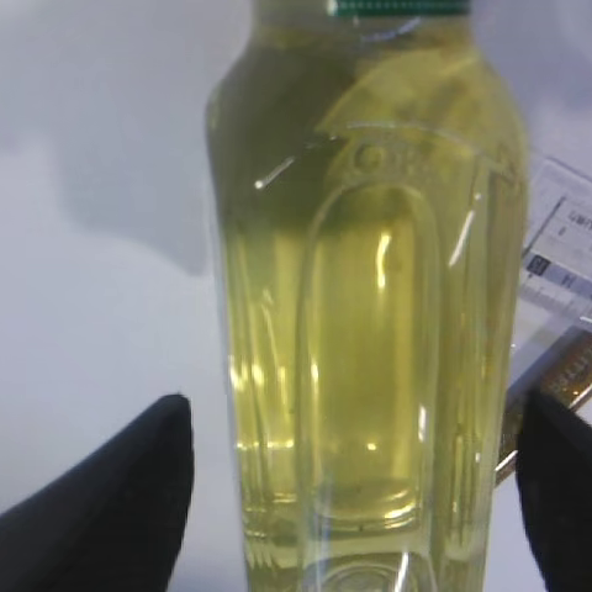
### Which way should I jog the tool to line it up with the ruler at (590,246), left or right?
Right

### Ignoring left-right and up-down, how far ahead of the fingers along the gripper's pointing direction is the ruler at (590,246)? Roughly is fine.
Around 2 inches

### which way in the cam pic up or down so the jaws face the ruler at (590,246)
Up

